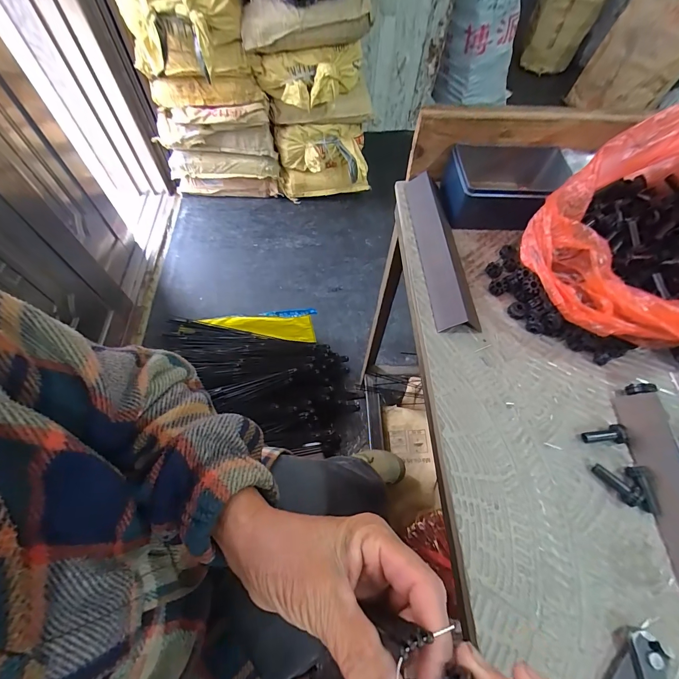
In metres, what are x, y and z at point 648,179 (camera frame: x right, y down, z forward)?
(0.387, -0.201, 0.429)

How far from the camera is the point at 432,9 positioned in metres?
1.47

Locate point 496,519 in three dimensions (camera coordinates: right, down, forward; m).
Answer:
(0.135, 0.155, 0.295)

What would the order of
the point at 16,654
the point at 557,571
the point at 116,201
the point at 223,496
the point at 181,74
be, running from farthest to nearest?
the point at 116,201 → the point at 181,74 → the point at 557,571 → the point at 223,496 → the point at 16,654

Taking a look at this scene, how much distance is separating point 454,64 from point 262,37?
3.860ft

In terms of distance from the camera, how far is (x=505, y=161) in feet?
1.59

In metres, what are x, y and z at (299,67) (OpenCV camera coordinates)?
(-0.151, -1.042, 1.314)

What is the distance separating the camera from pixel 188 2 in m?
1.16

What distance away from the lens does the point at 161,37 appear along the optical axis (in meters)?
1.17

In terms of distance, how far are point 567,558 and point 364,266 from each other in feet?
4.37

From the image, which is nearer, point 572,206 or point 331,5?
point 572,206

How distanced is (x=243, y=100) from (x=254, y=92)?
0.06 m

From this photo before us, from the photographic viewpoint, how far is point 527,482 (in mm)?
311

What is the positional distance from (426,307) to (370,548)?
27.7cm

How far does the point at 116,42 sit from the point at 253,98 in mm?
513

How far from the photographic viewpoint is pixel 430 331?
1.252 ft

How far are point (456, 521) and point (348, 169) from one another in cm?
160.2

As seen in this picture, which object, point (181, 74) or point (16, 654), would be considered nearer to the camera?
point (16, 654)

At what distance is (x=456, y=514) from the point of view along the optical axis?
0.971ft

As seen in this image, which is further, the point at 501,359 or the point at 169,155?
the point at 169,155

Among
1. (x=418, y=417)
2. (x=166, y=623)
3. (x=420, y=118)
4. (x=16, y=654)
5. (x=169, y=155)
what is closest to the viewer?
(x=16, y=654)

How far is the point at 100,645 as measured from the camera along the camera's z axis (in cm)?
19.5

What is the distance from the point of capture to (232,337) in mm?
1257
